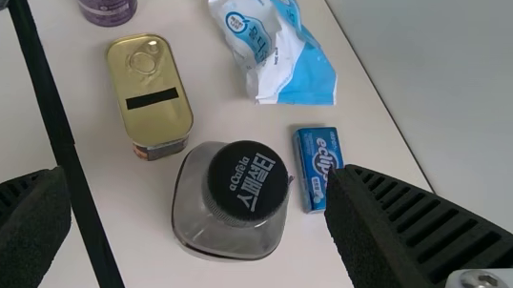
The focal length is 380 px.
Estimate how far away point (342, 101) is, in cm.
38.4
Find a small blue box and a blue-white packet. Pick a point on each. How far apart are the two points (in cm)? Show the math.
Small blue box: at (318, 154), depth ≈ 34.3 cm
Blue-white packet: at (282, 60), depth ≈ 31.5 cm
Gap across the image ≈ 8.7 cm
Depth gap = 34.3 − 31.5 = 2.8 cm
Distance = √(gap across the image² + depth gap²) = √(8.7² + 2.8²) = 9.1 cm
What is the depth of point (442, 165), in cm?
35.2
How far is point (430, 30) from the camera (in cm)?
31.4
